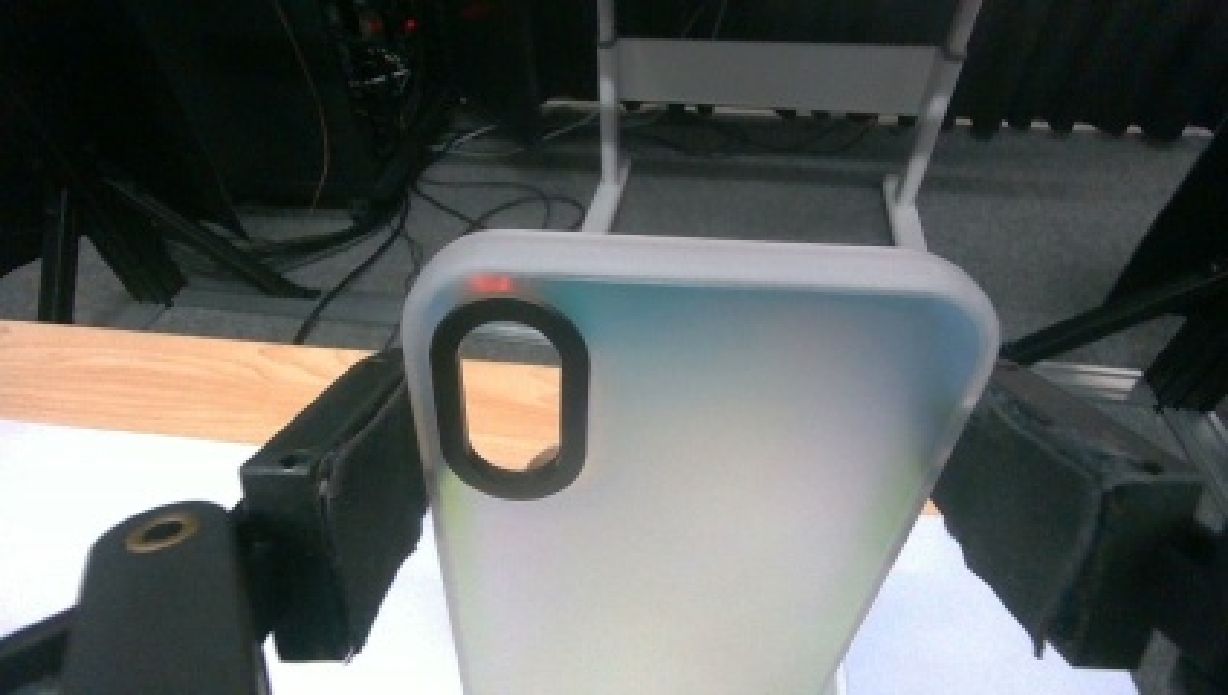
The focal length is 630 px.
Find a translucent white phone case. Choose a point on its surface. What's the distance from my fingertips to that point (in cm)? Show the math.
Where the fingertips would meet: pixel (662, 382), depth ≈ 11.2 cm
Translucent white phone case: pixel (696, 490), depth ≈ 8.2 cm
Forward = object depth − fingertip depth = 8.2 − 11.2 = -3.0 cm
Right of the fingertips ≈ 0.2 cm
Down from the fingertips ≈ 1.2 cm
Total distance = √(forward² + right² + down²) = √((-3.0)² + 0.2² + 1.2²) = 3.2 cm
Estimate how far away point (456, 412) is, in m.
0.076
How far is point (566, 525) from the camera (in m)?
0.085
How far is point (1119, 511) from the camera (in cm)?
6.3
